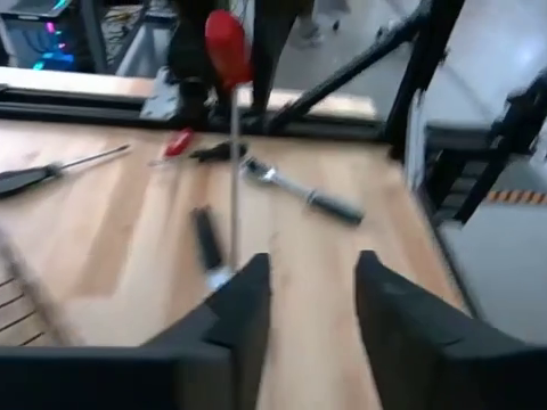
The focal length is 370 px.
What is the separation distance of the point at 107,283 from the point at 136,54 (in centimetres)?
228.3

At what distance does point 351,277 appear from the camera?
0.452 metres

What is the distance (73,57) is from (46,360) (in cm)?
222.1

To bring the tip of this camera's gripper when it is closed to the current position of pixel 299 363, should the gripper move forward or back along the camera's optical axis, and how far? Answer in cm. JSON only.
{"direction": "forward", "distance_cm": 26.0}

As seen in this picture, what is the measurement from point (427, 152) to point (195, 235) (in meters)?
0.472

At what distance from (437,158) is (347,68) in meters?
0.261

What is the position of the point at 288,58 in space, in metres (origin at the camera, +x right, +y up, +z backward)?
(0.118, 1.093, -2.757)

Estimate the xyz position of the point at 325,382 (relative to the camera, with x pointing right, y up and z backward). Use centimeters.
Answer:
(5.1, -17.4, -35.9)

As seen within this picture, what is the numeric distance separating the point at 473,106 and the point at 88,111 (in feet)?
8.207

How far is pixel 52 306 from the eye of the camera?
386 mm

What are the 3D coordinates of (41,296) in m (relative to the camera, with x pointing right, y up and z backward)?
(-0.245, -0.097, -0.393)

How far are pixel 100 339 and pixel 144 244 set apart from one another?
12.5cm

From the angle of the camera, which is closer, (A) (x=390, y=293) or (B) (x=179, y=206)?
(A) (x=390, y=293)

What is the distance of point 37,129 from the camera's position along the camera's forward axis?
0.600m

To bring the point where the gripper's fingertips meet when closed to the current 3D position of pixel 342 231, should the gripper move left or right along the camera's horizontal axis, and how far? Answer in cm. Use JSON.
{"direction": "right", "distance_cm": 8.3}

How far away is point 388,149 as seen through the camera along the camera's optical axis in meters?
0.668

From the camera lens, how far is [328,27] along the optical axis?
333.9cm

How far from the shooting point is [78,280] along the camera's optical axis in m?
0.411

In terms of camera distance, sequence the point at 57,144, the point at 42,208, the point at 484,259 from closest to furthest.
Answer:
the point at 42,208
the point at 57,144
the point at 484,259

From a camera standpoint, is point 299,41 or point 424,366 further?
point 299,41

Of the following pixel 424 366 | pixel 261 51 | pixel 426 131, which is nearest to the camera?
pixel 424 366

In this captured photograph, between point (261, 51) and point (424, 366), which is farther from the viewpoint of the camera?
point (261, 51)

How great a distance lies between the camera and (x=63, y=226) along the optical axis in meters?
0.464

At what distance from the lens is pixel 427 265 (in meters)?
0.478

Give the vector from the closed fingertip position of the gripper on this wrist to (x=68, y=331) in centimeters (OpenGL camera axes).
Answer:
(-21.6, -10.7, -25.9)

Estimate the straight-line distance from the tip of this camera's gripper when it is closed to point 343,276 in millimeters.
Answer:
358

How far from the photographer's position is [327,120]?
69.1 cm
